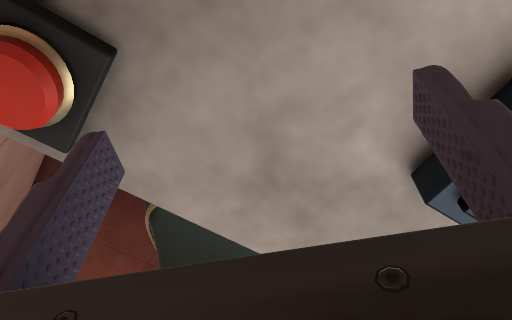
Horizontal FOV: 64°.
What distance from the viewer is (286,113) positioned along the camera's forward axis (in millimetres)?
222

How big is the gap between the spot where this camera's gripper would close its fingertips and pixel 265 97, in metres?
0.07

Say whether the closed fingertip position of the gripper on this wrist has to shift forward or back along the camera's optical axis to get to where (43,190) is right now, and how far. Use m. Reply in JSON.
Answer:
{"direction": "back", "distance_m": 0.028}

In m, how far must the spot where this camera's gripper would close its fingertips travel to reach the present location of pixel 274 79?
0.07

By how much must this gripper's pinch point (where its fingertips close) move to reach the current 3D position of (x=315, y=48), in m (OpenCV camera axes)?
(0.029, -0.041, 0.050)

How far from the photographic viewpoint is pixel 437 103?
0.394 ft

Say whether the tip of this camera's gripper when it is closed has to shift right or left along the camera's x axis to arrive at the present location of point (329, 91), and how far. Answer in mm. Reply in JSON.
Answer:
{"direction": "right", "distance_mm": 38}

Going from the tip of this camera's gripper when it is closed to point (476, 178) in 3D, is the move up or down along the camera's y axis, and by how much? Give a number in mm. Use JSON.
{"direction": "down", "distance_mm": 18}

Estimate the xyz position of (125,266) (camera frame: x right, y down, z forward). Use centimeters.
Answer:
(-50.2, 41.0, 159.3)

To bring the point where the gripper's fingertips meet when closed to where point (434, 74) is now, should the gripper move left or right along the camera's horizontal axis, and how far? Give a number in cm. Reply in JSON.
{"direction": "right", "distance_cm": 5.6}

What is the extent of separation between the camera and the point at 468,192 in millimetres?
108

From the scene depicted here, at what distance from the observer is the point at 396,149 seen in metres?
0.23

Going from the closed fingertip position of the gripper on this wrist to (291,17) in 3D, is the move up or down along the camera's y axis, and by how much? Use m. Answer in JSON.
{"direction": "up", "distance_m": 0.054}

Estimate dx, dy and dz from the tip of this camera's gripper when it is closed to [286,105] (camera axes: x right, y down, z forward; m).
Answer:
(0.016, -0.016, 0.067)

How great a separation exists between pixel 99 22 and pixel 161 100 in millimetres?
47

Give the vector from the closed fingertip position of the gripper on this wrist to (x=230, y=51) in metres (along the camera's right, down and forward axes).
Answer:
(-0.013, -0.040, 0.051)

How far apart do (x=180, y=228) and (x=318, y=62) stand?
2.923ft

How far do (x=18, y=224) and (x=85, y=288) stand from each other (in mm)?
57

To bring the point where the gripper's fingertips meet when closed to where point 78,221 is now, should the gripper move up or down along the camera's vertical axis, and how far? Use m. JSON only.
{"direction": "down", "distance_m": 0.032}

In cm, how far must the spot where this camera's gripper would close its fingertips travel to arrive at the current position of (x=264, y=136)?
7.8
